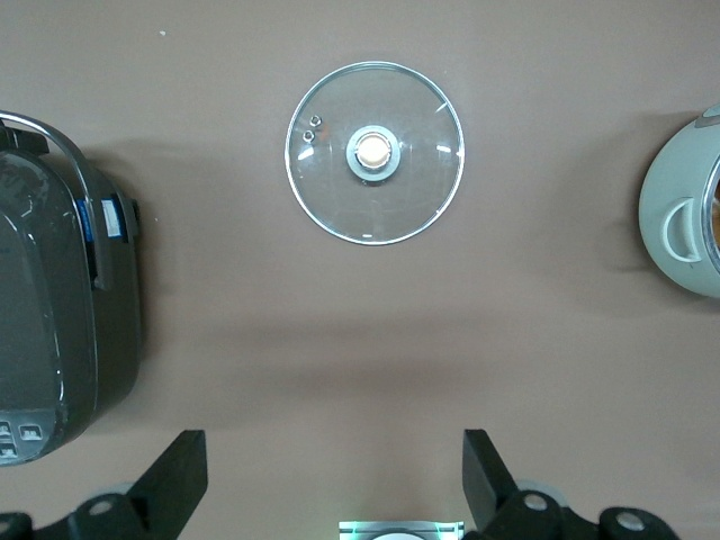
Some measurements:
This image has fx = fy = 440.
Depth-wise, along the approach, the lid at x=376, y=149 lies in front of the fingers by 0.408 meters.
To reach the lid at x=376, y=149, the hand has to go right.
